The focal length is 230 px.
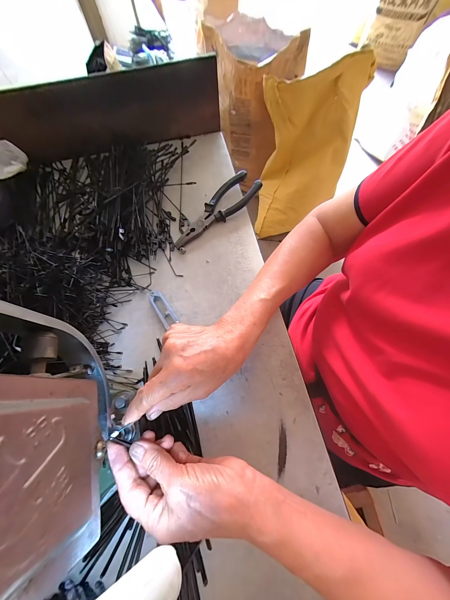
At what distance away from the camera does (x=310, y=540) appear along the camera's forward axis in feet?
0.592

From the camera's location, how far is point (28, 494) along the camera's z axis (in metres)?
0.094

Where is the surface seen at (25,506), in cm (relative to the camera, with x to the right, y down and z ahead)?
(-7.9, 8.2, 9.2)

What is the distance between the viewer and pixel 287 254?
29.9 centimetres

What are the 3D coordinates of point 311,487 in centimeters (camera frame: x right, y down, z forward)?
(9.7, 21.0, 26.1)

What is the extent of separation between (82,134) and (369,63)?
2.813 feet

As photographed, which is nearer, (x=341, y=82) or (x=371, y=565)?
(x=371, y=565)

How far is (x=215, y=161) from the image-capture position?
0.435 m

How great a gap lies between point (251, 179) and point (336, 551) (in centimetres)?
136.6

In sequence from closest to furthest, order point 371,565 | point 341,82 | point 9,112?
point 371,565
point 9,112
point 341,82

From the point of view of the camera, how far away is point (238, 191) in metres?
0.420

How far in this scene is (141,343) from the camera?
1.065ft

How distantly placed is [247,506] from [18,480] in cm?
16.0

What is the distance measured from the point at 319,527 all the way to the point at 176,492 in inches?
4.84

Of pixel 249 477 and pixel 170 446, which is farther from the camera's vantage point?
pixel 170 446

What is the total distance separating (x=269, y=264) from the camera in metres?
0.304

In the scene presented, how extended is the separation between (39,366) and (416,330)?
29.4cm

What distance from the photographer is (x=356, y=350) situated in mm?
256

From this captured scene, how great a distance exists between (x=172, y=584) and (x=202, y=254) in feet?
1.096

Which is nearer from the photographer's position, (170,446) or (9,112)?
(170,446)

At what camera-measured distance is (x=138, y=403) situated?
214 mm

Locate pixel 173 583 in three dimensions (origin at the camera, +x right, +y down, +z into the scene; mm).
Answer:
(-25, 139, 114)

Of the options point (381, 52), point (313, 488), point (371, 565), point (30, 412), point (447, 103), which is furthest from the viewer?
point (381, 52)
